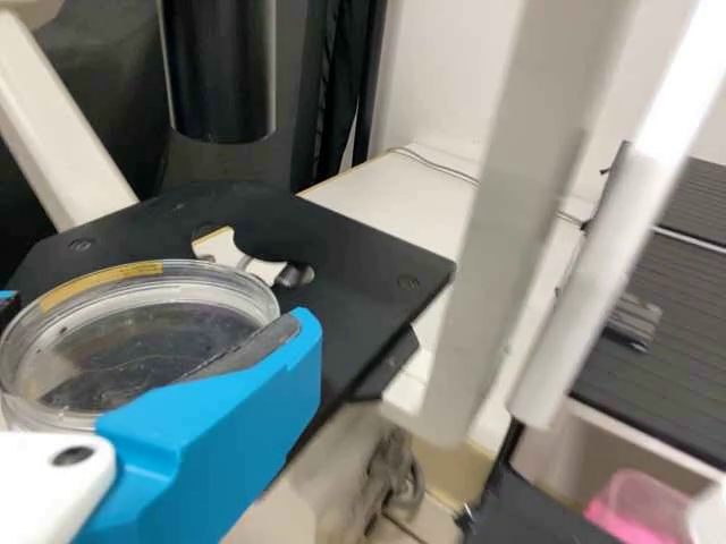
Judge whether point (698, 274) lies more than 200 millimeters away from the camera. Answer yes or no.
Yes.

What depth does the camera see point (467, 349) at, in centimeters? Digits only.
21

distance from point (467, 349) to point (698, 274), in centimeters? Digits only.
29

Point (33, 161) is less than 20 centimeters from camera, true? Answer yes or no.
No.

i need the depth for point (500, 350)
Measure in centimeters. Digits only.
21

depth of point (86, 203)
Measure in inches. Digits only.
12

